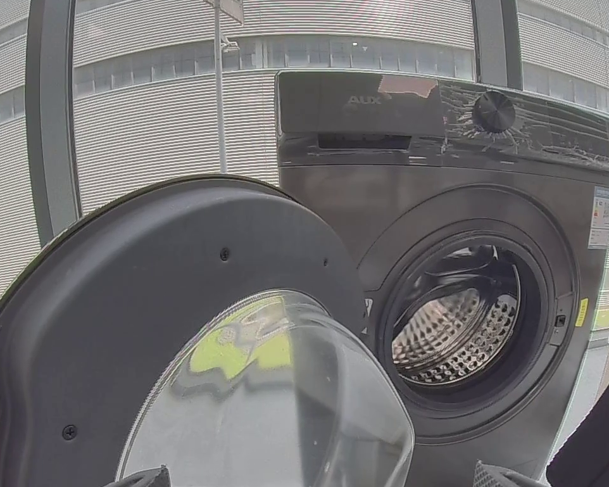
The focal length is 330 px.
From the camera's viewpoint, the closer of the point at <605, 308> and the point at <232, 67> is the point at <232, 67>.
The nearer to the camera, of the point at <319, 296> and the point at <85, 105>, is the point at <319, 296>.
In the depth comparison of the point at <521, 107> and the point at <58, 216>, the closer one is the point at <521, 107>.
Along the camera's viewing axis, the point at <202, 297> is 18.4 cm out.
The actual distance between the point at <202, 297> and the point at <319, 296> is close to 14.1 cm.
